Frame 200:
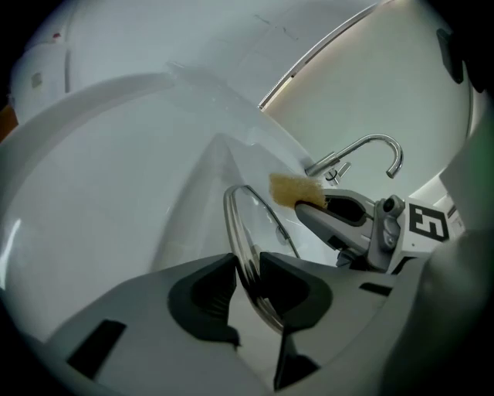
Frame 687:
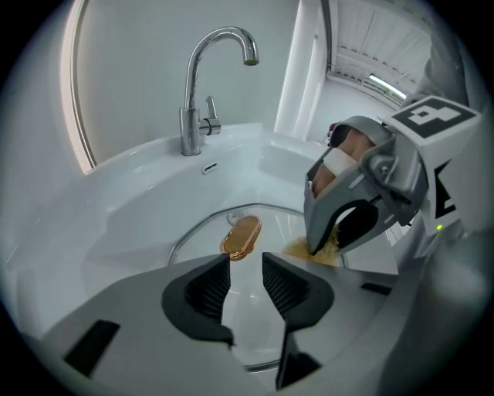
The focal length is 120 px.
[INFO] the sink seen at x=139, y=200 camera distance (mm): 145
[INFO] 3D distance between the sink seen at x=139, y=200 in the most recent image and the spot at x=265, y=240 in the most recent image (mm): 266
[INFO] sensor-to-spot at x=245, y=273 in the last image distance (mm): 198
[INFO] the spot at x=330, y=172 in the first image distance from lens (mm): 314
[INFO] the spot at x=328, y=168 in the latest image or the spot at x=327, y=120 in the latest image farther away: spot at x=327, y=120 in the latest image
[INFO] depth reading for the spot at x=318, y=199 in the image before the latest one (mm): 133
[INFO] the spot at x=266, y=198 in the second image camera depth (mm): 386
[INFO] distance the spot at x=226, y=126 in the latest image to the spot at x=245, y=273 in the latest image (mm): 467
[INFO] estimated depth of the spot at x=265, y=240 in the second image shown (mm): 272
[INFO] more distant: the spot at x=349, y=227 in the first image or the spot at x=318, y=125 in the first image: spot at x=318, y=125 in the first image
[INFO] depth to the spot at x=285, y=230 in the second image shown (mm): 298
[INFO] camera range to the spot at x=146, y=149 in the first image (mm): 103
